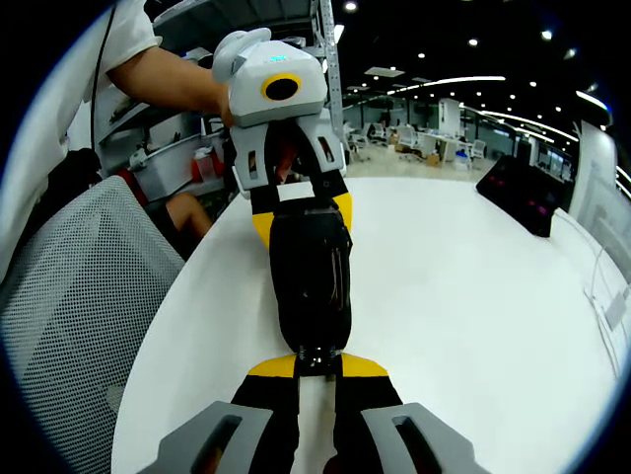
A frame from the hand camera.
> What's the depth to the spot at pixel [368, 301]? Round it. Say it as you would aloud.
seventeen centimetres
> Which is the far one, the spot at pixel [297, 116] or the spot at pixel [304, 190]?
the spot at pixel [304, 190]
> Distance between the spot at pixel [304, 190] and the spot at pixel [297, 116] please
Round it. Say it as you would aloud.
thirty centimetres
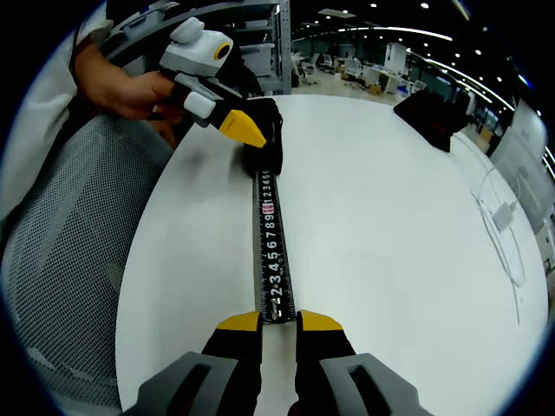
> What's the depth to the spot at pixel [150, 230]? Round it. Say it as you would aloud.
eighteen centimetres
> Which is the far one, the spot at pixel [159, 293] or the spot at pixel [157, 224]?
the spot at pixel [157, 224]
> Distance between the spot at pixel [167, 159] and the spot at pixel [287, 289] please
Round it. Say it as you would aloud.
thirty-two centimetres
